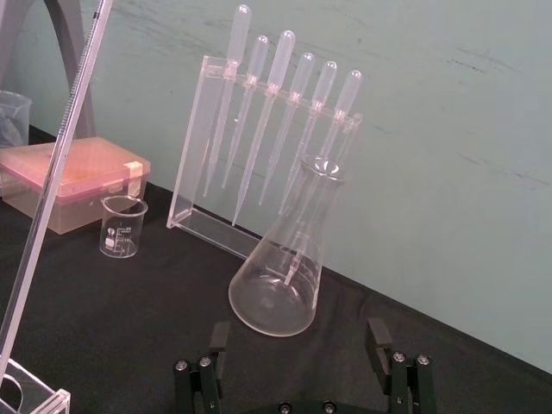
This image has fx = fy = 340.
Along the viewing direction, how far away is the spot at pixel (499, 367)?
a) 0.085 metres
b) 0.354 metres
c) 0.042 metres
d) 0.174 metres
b)
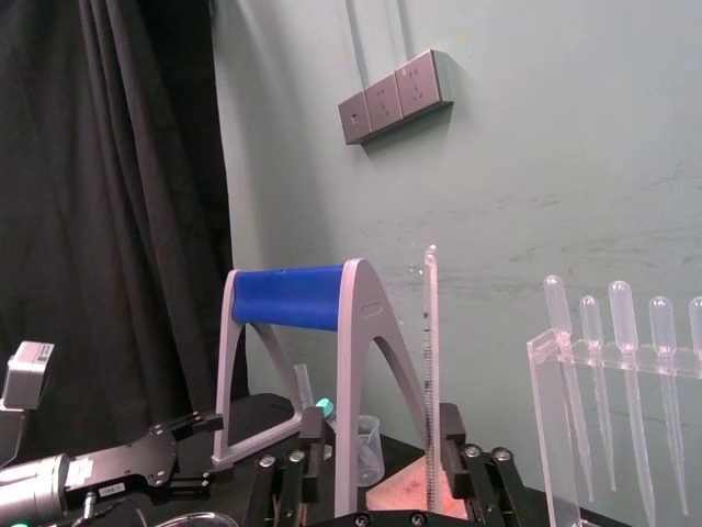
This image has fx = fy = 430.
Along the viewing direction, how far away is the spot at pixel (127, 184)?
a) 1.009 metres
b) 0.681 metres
a)
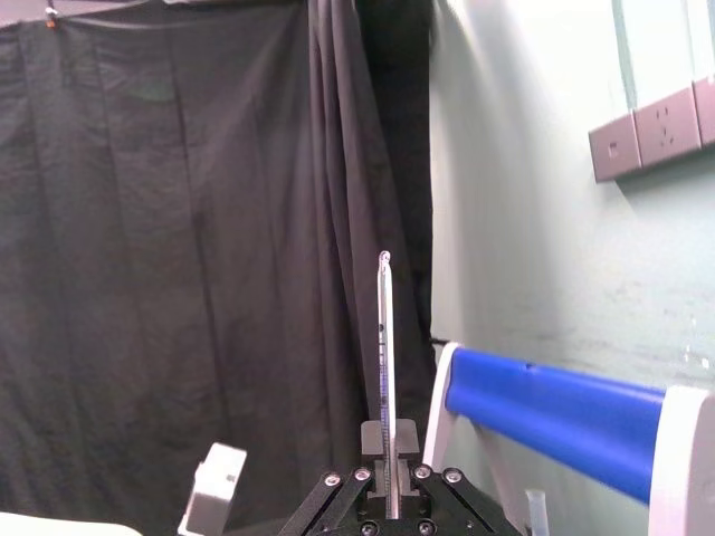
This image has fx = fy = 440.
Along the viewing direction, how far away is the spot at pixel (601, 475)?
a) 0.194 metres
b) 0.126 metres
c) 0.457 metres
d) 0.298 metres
d)
